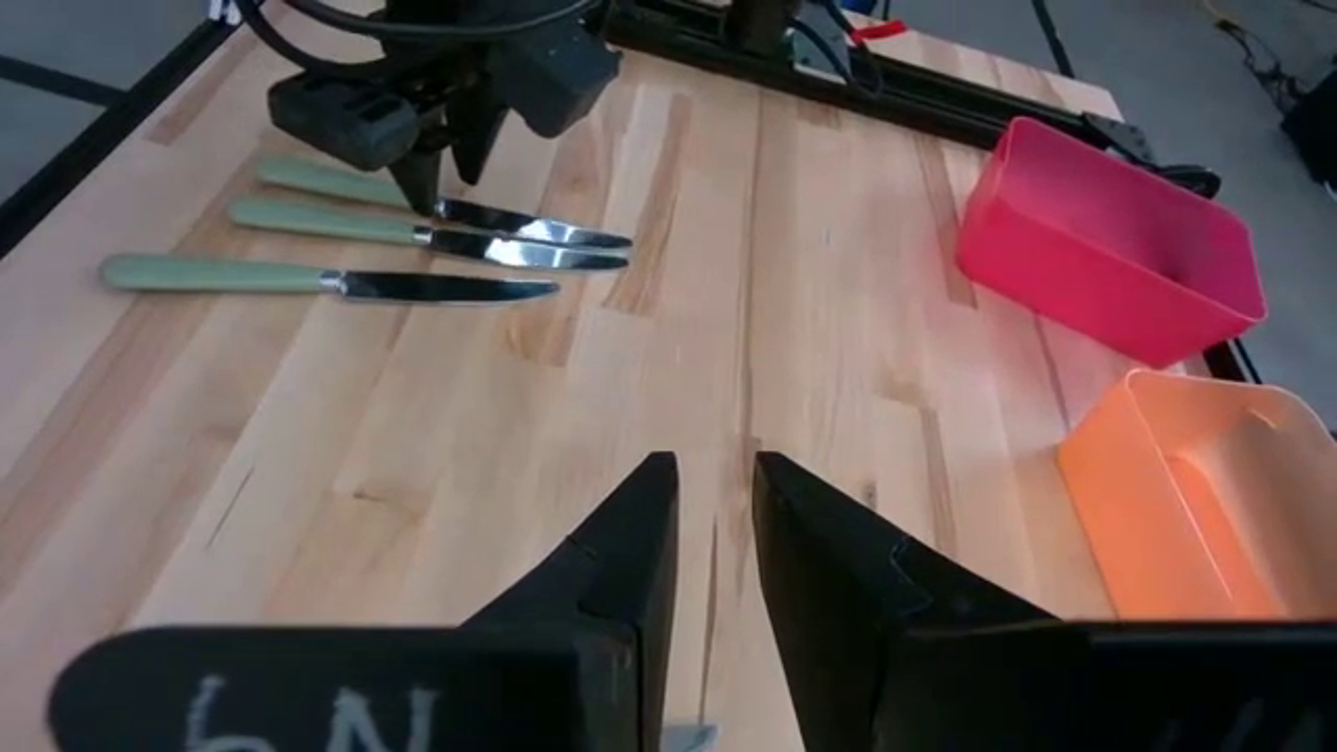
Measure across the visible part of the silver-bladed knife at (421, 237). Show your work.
Physical size ≈ 21.7 cm
Edge pixels: (230, 208), (621, 268)
Apparent size = √((621 - 230)² + (268 - 208)²) = 396 px
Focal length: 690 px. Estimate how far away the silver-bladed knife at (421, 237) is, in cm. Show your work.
Distance from the camera = focal length × physical size / apparent size = 690 × 21.7 / 396 = 37.8 cm
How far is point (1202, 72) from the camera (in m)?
3.07
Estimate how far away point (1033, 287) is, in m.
0.47
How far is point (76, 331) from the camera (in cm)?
31.4
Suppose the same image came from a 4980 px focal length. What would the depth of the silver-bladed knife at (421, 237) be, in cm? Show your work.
Distance from the camera = focal length × physical size / apparent size = 4980 × 21.7 / 396 = 272.9 cm
